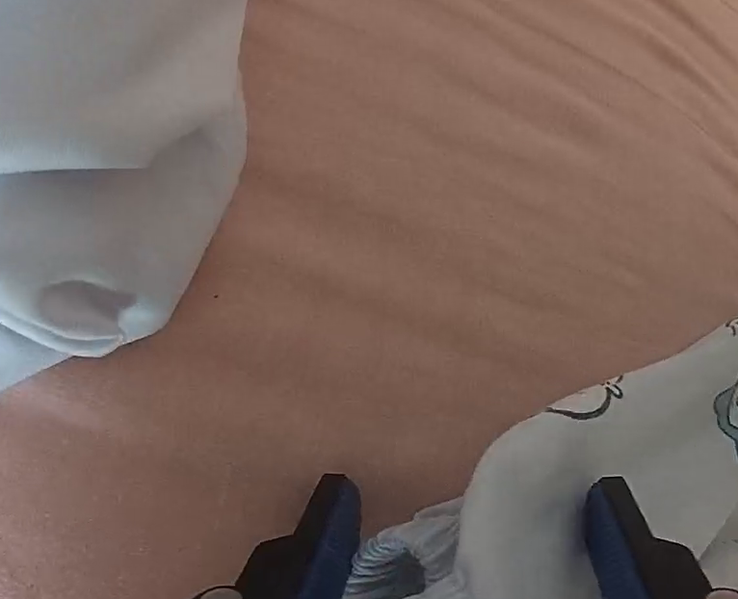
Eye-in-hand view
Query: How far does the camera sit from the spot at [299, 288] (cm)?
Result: Approximately 12.7 cm.
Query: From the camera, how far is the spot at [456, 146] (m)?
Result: About 0.143 m from the camera.
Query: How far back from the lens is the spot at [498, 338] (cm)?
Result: Maybe 13.9 cm.
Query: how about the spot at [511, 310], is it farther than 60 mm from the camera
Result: yes
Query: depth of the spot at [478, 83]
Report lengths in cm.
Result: Somewhere near 14.8 cm.
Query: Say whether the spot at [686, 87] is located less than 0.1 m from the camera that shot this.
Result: no
